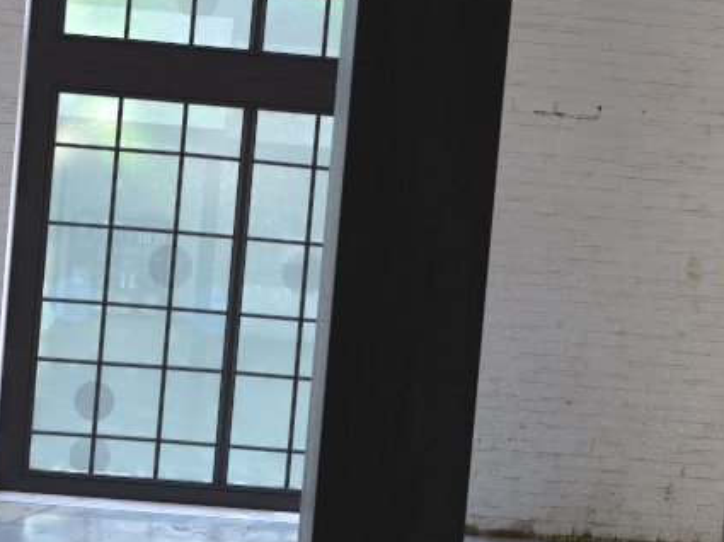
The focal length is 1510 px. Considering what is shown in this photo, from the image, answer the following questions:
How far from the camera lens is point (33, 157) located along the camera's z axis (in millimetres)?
8103

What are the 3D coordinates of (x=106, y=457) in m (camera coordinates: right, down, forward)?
(-1.41, 1.03, 8.29)

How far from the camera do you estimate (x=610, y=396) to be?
8.26 m

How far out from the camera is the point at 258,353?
27.4 feet

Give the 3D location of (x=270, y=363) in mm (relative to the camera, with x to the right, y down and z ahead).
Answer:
(-512, 515, 8367)

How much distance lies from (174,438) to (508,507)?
6.10ft

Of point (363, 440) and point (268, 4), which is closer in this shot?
point (363, 440)

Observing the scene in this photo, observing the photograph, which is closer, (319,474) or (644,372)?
(319,474)

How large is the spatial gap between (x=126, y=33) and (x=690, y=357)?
353cm

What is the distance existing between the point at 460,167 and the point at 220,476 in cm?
694

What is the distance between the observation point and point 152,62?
815cm

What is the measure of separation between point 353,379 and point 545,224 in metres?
6.71

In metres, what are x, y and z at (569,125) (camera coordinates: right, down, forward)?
(1.11, -0.78, 8.17)

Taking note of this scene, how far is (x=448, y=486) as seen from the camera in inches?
62.0

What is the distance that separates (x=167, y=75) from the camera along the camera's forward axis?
8161 mm

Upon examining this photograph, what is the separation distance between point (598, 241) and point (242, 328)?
1.99 metres

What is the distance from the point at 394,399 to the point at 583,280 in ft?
22.2

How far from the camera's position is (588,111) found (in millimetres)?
8179

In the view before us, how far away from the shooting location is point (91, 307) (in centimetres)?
824

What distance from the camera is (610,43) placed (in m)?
8.18
